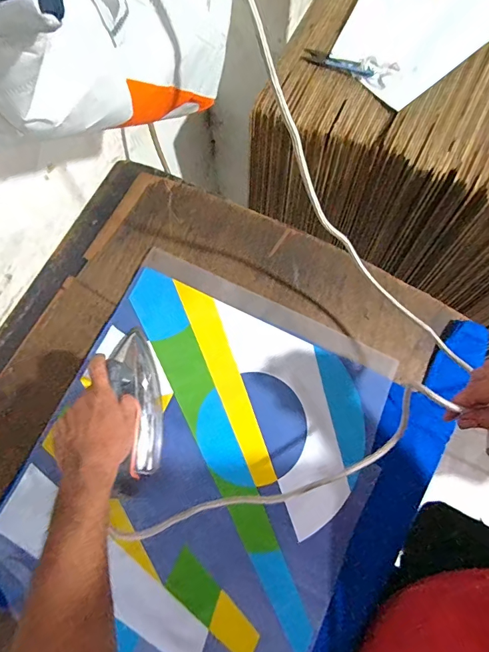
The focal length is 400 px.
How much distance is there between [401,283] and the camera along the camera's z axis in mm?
609

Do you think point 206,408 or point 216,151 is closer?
point 206,408

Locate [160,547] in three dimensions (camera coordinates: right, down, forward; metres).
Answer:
(-0.111, 0.290, 0.521)

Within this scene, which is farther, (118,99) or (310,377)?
(310,377)

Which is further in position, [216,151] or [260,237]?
[216,151]

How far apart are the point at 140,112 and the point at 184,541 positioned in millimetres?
503

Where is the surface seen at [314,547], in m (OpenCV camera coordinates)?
(0.093, 0.297, 0.532)

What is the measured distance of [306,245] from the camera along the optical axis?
2.036ft

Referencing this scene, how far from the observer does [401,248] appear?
0.835 m

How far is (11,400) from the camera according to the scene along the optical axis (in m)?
0.582

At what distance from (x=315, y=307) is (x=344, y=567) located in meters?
0.360

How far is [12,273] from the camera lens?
0.583 m

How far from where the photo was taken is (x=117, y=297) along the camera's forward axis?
61.9 centimetres

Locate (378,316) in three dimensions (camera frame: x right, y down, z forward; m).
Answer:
(0.204, -0.015, 0.602)

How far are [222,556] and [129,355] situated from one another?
0.996ft

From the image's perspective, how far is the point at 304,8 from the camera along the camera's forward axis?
0.659 metres

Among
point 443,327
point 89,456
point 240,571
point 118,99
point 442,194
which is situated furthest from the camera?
point 442,194

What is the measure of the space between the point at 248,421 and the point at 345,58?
597mm

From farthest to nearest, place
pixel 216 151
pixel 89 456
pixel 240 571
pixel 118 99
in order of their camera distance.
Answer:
pixel 216 151
pixel 240 571
pixel 89 456
pixel 118 99

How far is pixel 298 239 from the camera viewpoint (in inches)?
24.53

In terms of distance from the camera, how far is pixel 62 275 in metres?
0.638

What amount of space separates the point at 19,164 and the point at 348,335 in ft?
1.612

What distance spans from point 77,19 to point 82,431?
361 millimetres
